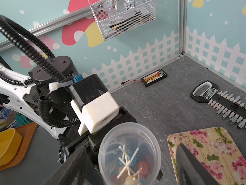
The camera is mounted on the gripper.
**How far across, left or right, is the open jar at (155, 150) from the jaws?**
Right 0.023 m.

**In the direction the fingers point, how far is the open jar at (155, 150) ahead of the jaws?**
0.016 m.

